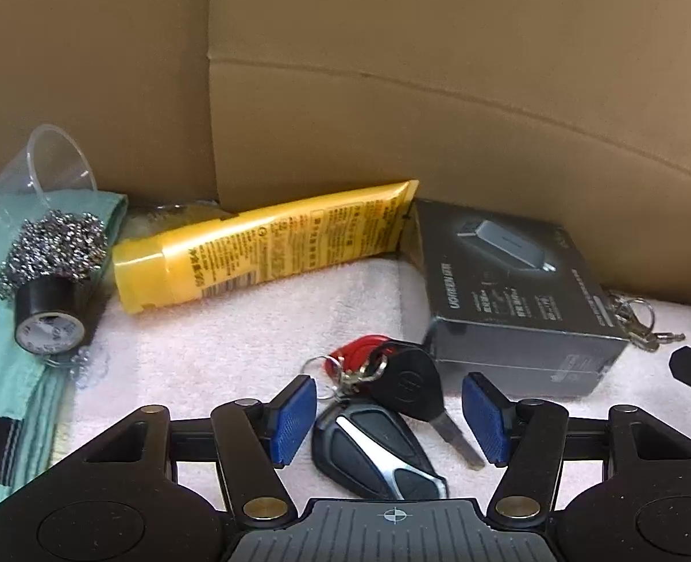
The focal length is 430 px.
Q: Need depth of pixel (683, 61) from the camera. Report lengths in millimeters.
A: 141 mm.
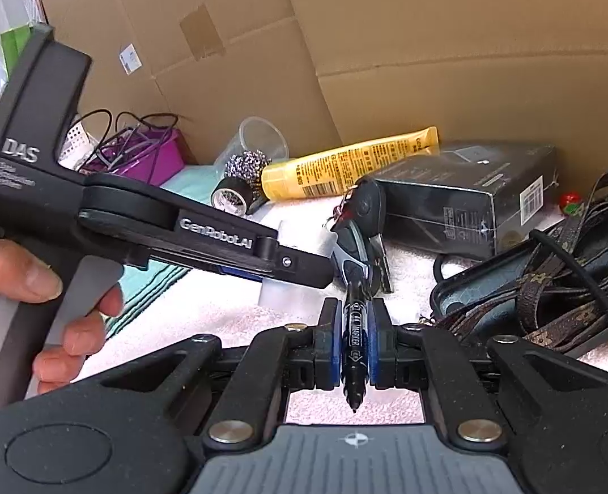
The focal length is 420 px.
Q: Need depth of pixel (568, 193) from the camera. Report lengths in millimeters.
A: 243 mm.
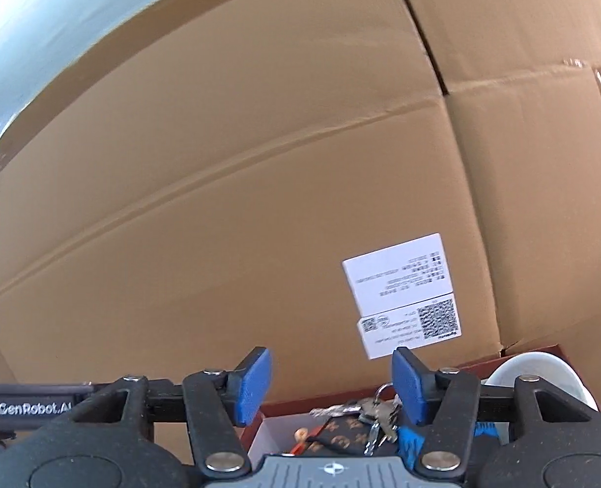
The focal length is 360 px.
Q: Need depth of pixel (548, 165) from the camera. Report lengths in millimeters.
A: 217 mm.
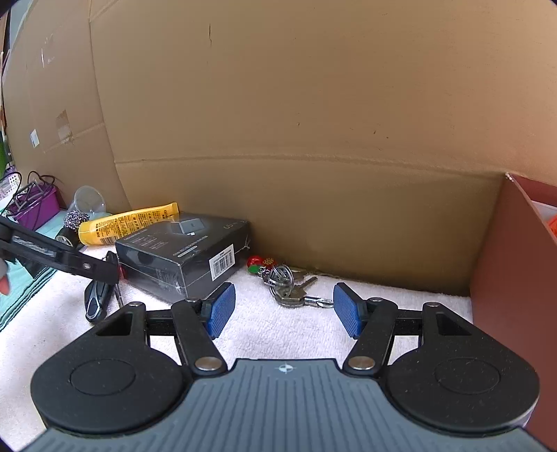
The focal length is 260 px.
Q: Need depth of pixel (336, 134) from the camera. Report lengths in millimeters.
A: 178 mm.
